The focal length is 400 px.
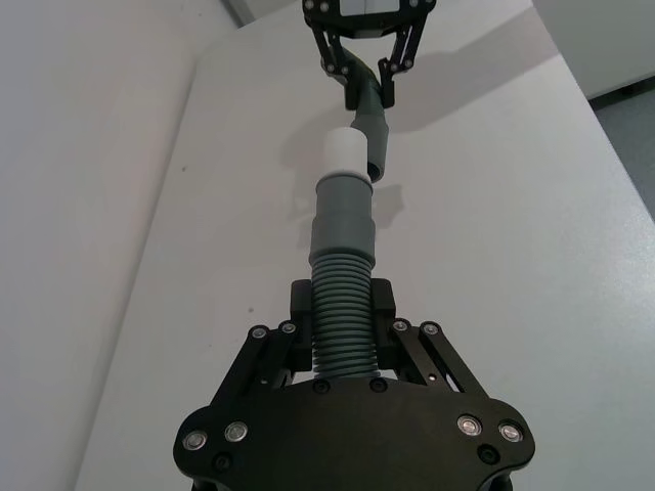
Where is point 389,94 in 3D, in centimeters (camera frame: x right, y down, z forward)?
(4.8, -11.7, 30.8)

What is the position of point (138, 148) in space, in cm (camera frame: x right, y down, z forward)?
(-25.7, -13.5, 54.9)

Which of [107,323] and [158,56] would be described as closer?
[107,323]

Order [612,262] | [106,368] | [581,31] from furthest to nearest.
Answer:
[581,31], [106,368], [612,262]

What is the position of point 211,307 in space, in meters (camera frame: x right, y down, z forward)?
(-0.110, 0.058, 0.386)

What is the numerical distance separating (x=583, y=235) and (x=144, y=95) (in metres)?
0.585

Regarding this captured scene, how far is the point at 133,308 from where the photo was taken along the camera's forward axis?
0.412 metres

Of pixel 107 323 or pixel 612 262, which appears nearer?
pixel 612 262

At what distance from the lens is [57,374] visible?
36.0 centimetres

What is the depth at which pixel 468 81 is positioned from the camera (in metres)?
0.459

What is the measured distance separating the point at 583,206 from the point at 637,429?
0.180m

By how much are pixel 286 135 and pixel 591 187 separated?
35.3 cm

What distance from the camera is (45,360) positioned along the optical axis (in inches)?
13.96

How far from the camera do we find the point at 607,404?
0.807 ft

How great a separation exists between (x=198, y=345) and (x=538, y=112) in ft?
1.323

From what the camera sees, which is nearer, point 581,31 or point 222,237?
point 222,237

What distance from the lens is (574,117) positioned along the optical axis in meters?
0.390

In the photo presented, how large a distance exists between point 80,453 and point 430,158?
0.440m

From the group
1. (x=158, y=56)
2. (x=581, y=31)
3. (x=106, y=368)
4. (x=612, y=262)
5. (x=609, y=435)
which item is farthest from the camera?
(x=581, y=31)

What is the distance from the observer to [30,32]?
1.365 ft

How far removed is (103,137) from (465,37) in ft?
1.541

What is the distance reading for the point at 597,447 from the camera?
23.3 centimetres

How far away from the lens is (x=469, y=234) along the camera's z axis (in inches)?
14.08
